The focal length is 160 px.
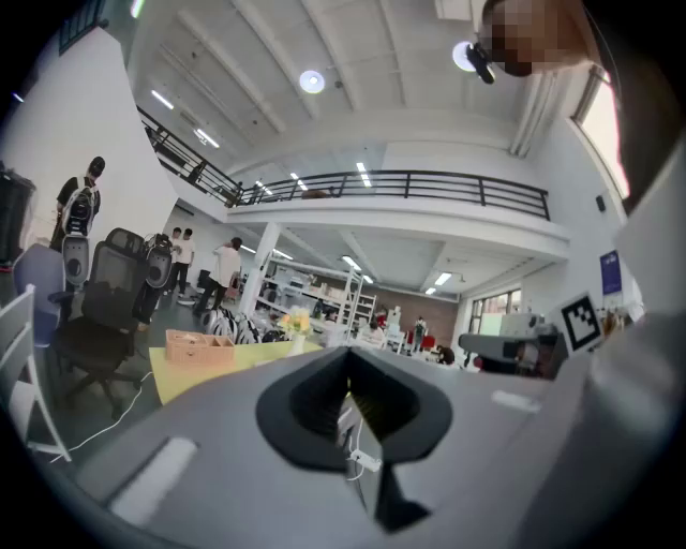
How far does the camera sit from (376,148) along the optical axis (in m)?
4.97

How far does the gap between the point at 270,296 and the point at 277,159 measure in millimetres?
4669

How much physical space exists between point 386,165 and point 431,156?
1.02 meters

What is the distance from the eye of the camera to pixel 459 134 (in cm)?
266.0

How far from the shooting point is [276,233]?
3.41m

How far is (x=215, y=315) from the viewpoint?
6.748 feet

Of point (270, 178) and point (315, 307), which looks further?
point (270, 178)

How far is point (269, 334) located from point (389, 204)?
8.910 ft

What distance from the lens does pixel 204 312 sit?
2842mm

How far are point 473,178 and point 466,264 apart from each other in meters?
2.19

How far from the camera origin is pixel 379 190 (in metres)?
2.92

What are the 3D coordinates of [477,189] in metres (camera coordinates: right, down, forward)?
(2.362, -1.412, 2.245)

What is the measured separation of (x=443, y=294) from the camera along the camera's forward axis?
23.314ft

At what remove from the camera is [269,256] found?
3316 millimetres

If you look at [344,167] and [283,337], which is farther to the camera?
[344,167]

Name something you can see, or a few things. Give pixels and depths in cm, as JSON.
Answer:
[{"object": "flower", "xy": [297, 321], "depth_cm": 77.2}]

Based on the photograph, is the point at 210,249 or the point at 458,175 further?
the point at 210,249

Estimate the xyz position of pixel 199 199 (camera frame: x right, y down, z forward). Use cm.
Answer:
(-395.9, -186.1, 333.4)
